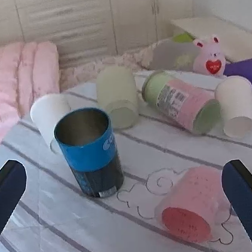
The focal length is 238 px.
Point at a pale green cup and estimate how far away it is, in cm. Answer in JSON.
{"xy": [118, 96], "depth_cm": 39.2}
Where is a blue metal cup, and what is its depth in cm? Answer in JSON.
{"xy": [89, 152], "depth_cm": 24.4}
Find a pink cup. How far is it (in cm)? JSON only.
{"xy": [191, 204], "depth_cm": 21.0}
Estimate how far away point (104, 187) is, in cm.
28.3
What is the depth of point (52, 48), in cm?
153.0
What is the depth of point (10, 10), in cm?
176.0
